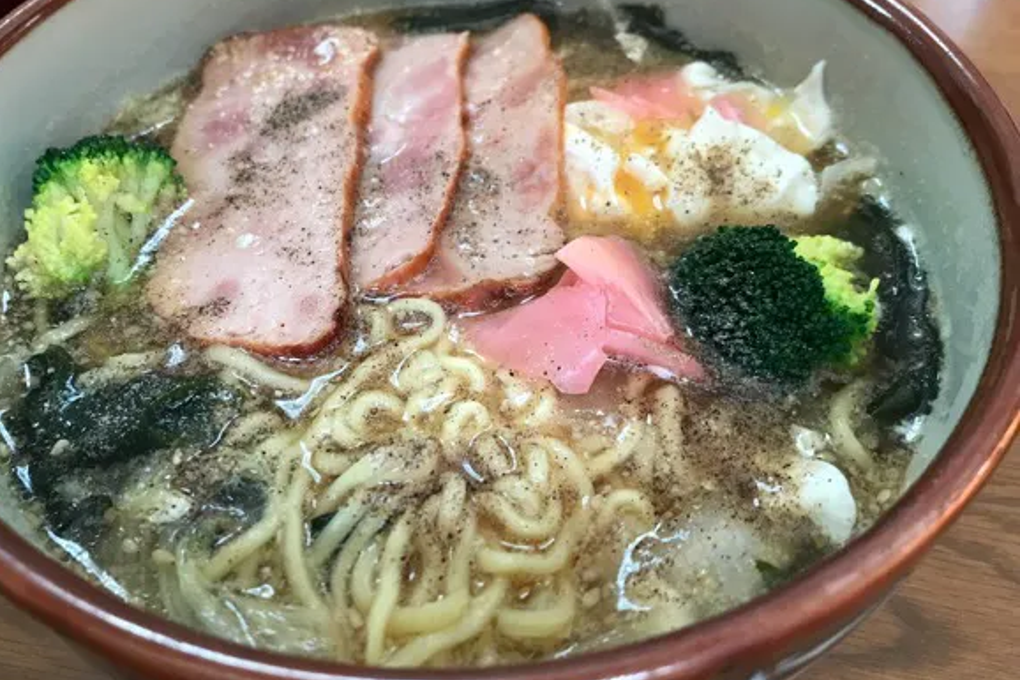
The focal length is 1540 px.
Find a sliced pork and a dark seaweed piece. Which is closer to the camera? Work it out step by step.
Sliced pork: at (267, 189), depth ≈ 29.5 cm
Dark seaweed piece: at (108, 417), depth ≈ 26.0 cm
Comparison: 26.0 < 29.5
Answer: dark seaweed piece
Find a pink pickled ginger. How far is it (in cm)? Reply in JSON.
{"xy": [586, 322], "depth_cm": 26.5}
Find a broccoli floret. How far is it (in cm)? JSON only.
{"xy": [773, 302], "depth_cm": 26.4}
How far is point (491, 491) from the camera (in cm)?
25.1
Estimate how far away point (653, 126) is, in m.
0.302
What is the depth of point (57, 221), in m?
0.276
